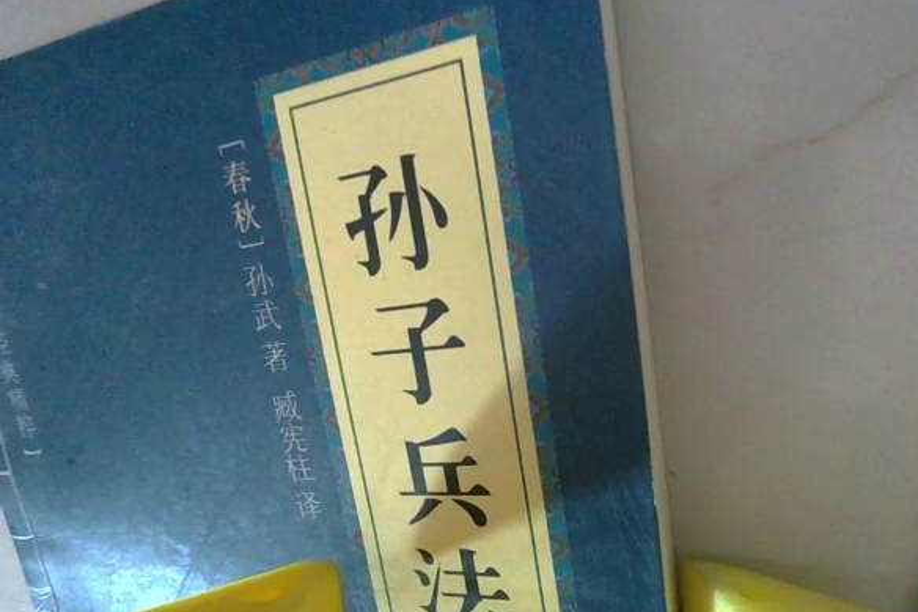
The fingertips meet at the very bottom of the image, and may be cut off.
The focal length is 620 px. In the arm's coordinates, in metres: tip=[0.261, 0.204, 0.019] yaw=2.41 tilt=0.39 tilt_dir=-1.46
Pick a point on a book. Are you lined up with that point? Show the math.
Book: at (323, 313)
Where the gripper would land: (508, 593)
Offset right in the image ≈ -0.028 m
Offset up in the image ≈ 0.042 m
Image right, in the arm's axes = (cos(yaw), sin(yaw)) = (cos(2.41), sin(2.41)) = (-0.744, 0.668)
Image up, in the arm's axes = (-sin(yaw), cos(yaw)) = (-0.668, -0.744)
Move = offset right * image right + offset up * image up = -0.028 * (-0.744, 0.668) + 0.042 * (-0.668, -0.744) = (-0.007, -0.050) m
New position = tip + move = (0.261, 0.204) + (-0.007, -0.050) = (0.254, 0.154) m
Distance to move = sqrt((-0.007)^2 + (-0.050)^2) = 0.050 m
Lined up (within 0.02 m)? 0.050 >= 0.02, so no
